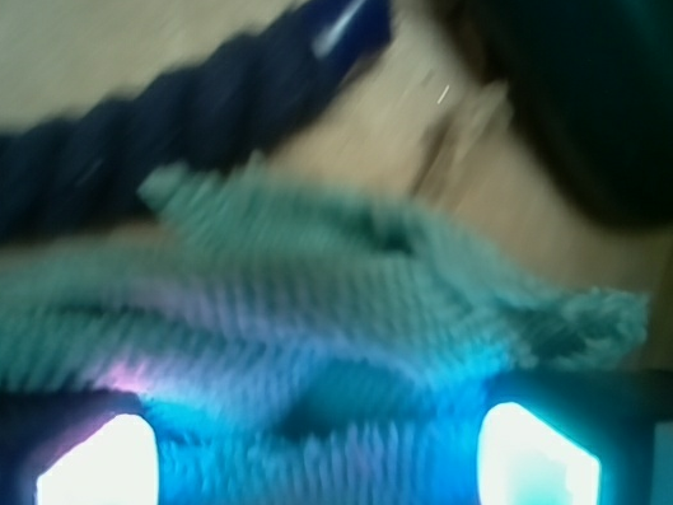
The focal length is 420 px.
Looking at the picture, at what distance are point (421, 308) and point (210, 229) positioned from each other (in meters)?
0.036

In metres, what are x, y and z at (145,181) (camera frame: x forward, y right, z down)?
(0.060, -0.028, -0.011)

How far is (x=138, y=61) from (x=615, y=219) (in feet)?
0.291

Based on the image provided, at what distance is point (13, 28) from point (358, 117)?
0.060m

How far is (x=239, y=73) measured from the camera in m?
0.062

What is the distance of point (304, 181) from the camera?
2.79 inches

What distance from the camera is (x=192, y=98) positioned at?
6.1 cm

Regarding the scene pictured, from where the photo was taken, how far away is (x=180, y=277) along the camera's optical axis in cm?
6.3

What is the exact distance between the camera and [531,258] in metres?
0.081

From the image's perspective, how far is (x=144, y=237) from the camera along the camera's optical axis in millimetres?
65

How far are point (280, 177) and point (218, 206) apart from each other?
0.47 inches

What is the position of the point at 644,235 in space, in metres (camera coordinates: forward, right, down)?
(0.081, 0.059, -0.003)

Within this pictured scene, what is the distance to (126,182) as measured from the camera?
0.059 metres

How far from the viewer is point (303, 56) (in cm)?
6.4

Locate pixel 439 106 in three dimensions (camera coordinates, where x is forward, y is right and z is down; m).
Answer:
(0.075, 0.018, -0.026)

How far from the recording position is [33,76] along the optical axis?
6.3 cm

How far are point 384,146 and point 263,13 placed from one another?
3.0 cm

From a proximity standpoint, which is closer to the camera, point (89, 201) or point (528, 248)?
point (89, 201)

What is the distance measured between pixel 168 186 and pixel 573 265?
7.4 cm
